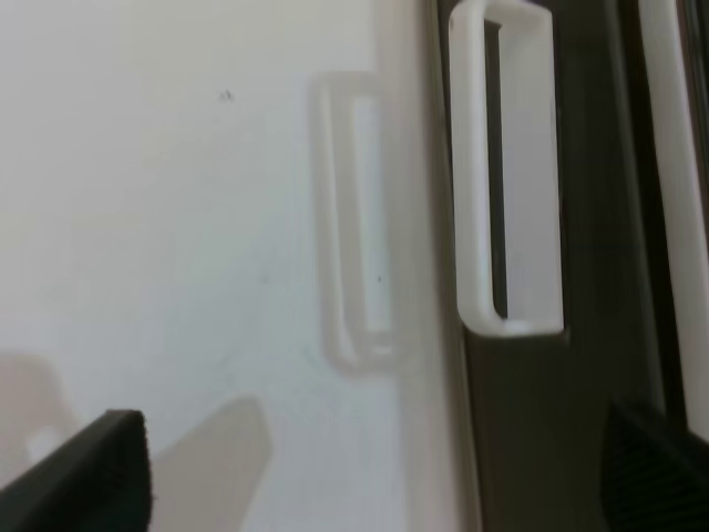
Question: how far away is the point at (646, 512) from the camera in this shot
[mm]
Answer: Roughly 103 millimeters from the viewpoint.

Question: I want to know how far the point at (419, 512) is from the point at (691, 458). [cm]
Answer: It comes to 17.1 centimeters.

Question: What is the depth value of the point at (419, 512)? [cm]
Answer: I'd say 25.1 centimeters.

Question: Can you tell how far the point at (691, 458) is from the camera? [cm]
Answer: 9.4 centimeters, roughly.

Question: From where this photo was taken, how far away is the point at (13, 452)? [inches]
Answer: Somewhere near 7.5 inches.

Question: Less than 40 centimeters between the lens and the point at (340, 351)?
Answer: yes

